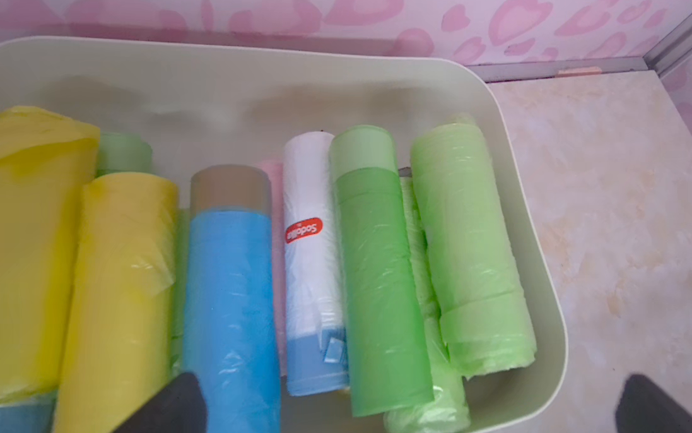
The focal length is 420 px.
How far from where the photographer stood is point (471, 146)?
0.827ft

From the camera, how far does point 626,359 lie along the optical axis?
367 millimetres

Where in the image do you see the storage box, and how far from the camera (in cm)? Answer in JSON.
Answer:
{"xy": [212, 67], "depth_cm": 31.4}

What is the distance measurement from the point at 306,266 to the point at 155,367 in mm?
85

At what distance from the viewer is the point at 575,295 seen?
377mm

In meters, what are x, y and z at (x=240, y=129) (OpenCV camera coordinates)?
(-0.084, -0.070, 0.362)

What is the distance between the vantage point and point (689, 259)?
1.363 ft

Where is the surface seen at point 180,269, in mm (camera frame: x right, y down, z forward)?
(-93, 26, 269)

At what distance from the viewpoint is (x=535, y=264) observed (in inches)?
11.68

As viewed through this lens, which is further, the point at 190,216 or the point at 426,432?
the point at 190,216

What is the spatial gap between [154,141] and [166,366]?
0.169 meters

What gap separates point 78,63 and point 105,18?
1.73 inches

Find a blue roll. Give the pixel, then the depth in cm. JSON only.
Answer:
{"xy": [230, 335], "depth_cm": 24.2}

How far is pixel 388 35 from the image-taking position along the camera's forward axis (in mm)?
390

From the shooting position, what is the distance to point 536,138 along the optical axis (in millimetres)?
426

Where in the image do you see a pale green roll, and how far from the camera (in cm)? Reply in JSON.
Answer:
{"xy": [474, 251], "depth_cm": 23.2}

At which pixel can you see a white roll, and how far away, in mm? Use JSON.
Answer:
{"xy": [311, 251], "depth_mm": 262}

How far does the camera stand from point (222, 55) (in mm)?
303

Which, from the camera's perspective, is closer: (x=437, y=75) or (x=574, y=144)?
(x=437, y=75)

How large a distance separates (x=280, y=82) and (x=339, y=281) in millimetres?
162
